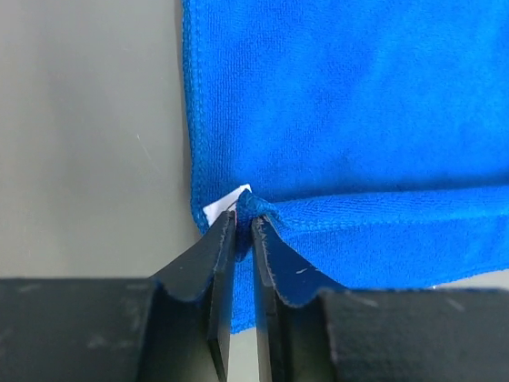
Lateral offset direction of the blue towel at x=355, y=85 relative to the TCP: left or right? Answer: Right
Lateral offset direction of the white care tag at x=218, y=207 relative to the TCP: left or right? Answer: Left
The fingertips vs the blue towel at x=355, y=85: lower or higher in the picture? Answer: Lower
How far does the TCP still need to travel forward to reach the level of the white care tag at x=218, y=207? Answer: Around 0.009 m
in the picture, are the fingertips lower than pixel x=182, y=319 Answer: No
